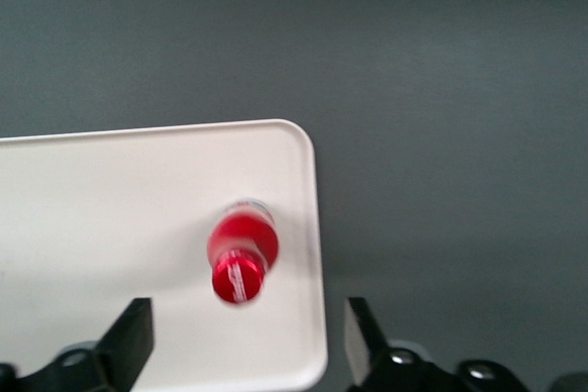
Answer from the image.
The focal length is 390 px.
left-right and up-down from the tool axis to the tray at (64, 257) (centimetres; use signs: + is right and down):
[-18.6, 5.0]
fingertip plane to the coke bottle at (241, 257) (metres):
0.075
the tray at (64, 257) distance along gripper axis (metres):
0.206
